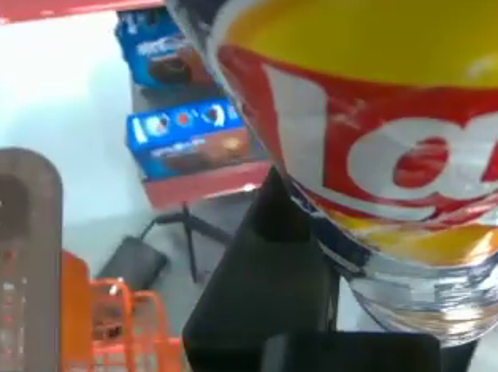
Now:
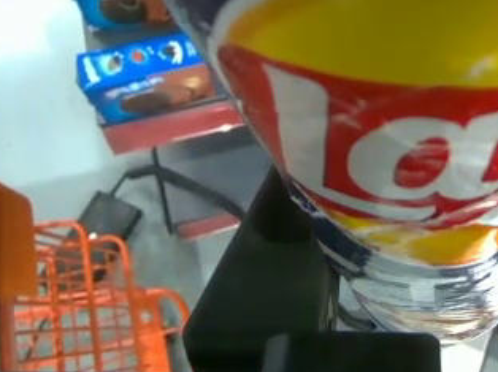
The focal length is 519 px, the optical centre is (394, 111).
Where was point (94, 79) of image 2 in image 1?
[141, 140]
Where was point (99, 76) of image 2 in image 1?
[146, 137]
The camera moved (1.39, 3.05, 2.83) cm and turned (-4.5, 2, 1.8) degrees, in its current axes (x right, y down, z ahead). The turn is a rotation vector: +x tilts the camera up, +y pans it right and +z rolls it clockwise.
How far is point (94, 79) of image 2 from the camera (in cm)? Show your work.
Match in image 1: (141, 140)
Lens distortion: small
With the camera's turn undone = (141, 140) rotated by (4.5, -2, -1.8) degrees = (119, 108)
Parallax in y = 108 - 79 = 29 px
Pixels from centre = 108 - 111 = -3 px
Depth = (focal length · move down - pixels from centre · move ahead) / parallax = (519 · 3.05 - (-3) · 2.83) / 29 = (1582.95 - (-8.49)) / 29 = 1591.44 / 29 = 54.9 cm
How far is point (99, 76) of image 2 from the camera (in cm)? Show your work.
Match in image 1: (146, 137)
Lens distortion: small
With the camera's turn undone = (146, 137) rotated by (4.5, -2, -1.8) degrees = (124, 105)
Parallax in y = 105 - 76 = 29 px
Pixels from centre = 105 - 111 = -6 px
Depth = (focal length · move down - pixels from centre · move ahead) / parallax = (519 · 3.05 - (-6) · 2.83) / 29 = (1582.95 - (-16.98)) / 29 = 1599.93 / 29 = 55.2 cm
